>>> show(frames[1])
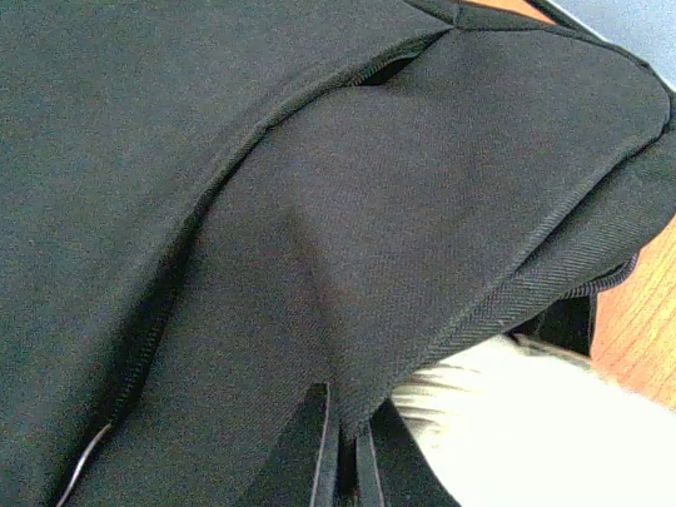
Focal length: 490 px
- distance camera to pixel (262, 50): 8 in
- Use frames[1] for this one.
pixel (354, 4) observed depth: 8 in
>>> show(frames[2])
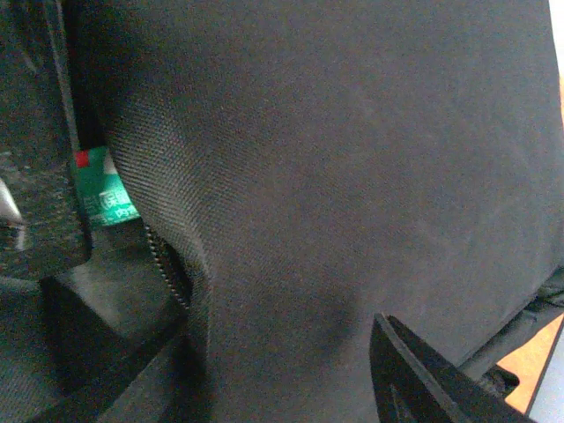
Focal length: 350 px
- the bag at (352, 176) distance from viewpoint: 5 in
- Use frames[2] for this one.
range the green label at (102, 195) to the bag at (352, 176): 3 in
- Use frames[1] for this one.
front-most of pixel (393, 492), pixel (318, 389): pixel (393, 492)
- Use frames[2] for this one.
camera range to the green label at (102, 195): 3 in
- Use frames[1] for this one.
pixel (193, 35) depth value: 8 in
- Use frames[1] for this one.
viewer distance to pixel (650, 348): 12 in
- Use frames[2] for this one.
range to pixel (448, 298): 6 in
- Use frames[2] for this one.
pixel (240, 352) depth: 3 in
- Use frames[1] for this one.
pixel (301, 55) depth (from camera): 8 in
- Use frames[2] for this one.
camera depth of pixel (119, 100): 3 in
